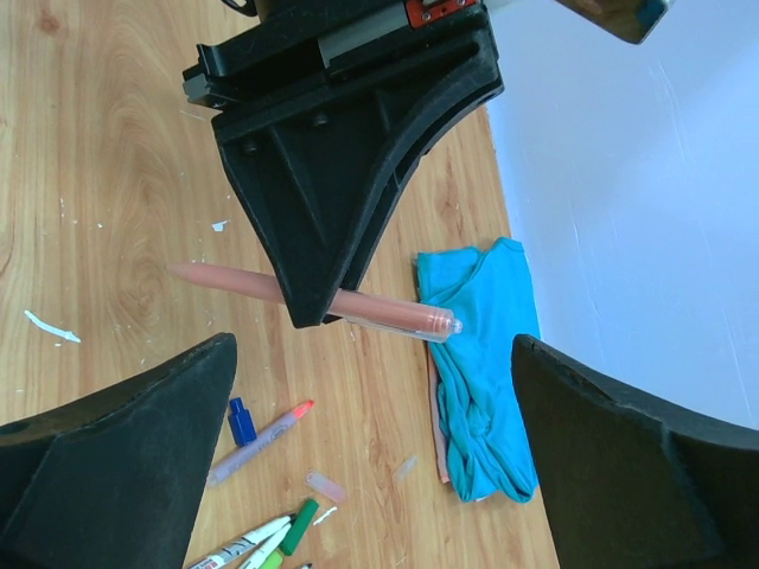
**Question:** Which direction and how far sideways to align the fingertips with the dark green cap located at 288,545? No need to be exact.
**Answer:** left: 2 inches

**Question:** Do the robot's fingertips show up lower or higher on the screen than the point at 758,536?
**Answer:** higher

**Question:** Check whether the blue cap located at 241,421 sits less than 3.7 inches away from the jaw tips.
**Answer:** no

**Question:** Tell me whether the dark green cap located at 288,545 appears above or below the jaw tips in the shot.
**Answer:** below

